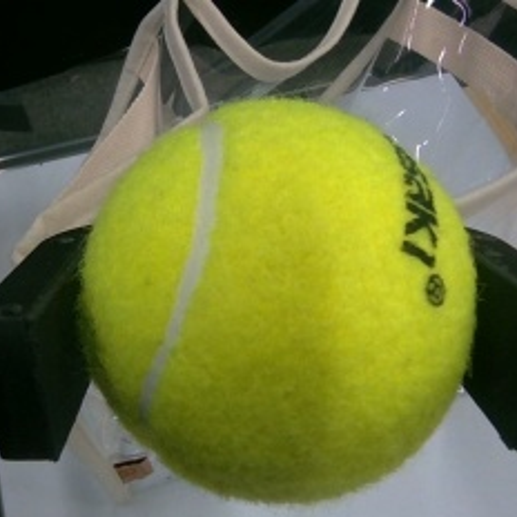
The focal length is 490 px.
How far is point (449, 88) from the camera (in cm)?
44.0
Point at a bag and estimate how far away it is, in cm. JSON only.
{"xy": [493, 83], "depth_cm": 27.9}
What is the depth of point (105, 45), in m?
1.213
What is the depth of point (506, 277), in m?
0.081
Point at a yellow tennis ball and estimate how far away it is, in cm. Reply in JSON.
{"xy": [279, 272], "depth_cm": 6.5}
